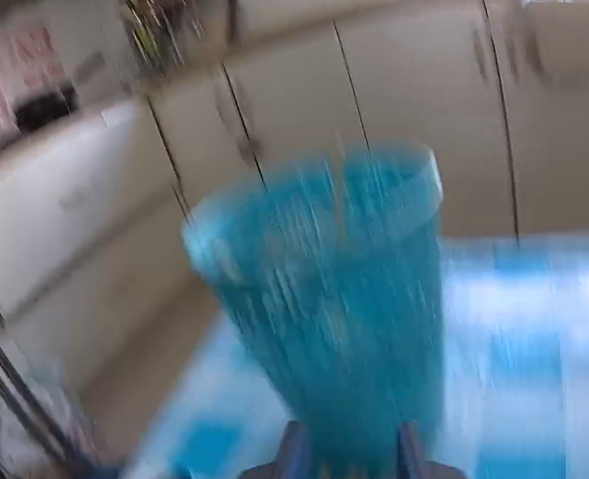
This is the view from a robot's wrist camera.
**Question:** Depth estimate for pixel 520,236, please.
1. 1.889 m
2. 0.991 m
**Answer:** 2. 0.991 m

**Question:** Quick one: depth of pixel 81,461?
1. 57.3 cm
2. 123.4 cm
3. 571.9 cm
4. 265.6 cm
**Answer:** 1. 57.3 cm

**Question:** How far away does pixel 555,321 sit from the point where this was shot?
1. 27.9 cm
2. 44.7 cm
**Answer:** 1. 27.9 cm

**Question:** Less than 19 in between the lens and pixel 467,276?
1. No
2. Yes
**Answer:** 2. Yes

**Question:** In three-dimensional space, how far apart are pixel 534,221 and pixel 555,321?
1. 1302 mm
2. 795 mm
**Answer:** 2. 795 mm

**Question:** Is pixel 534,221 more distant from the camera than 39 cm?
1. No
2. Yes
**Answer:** 2. Yes

